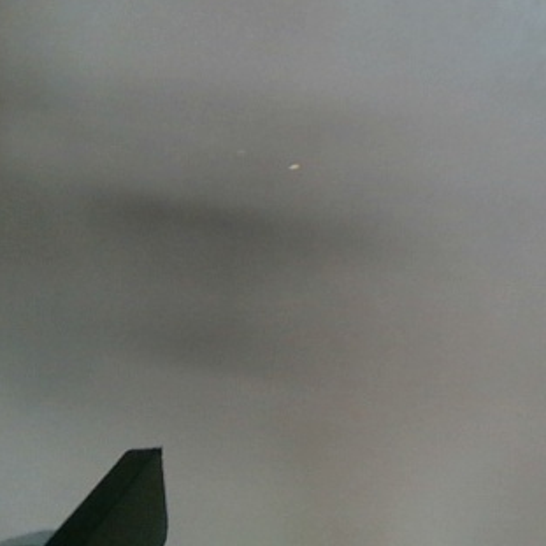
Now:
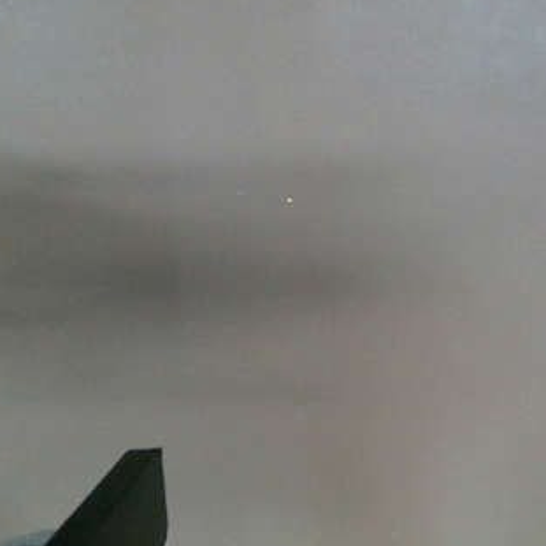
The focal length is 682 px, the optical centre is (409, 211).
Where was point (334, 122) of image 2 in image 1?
[356, 89]
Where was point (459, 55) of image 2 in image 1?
[501, 35]
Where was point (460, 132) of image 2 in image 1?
[490, 119]
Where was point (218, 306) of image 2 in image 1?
[205, 268]
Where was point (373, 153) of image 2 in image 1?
[393, 129]
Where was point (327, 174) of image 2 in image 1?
[340, 144]
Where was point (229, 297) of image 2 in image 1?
[217, 260]
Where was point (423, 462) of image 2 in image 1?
[400, 457]
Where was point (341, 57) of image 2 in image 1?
[373, 19]
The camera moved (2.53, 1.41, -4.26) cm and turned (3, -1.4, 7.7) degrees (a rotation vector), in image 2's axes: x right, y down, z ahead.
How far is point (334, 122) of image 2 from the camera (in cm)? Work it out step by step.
Same point in image 1: (356, 89)
Lens distortion: small
Without the rotation = (356, 89) rotated by (-3, 1.4, -7.7) degrees = (360, 133)
Disparity in x = 360 - 334 = 26 px
Pixels from centre = 360 - 409 = -49 px
Depth = (focal length * move right - pixels from centre * move ahead) / disparity = (682 * 2.53 - (-49) * (-4.26)) / 26 = (1725.46 - 208.74) / 26 = 1516.72 / 26 = 58.3 cm
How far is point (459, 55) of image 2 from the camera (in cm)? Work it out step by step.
Same point in image 1: (501, 35)
Lens distortion: small
Without the rotation = (501, 35) rotated by (-3, 1.4, -7.7) degrees = (495, 60)
Disparity in x = 495 - 459 = 36 px
Pixels from centre = 495 - 409 = 86 px
Depth = (focal length * move right - pixels from centre * move ahead) / disparity = (682 * 2.53 - 86 * (-4.26)) / 36 = (1725.46 - (-366.36)) / 36 = 2091.82 / 36 = 58.1 cm
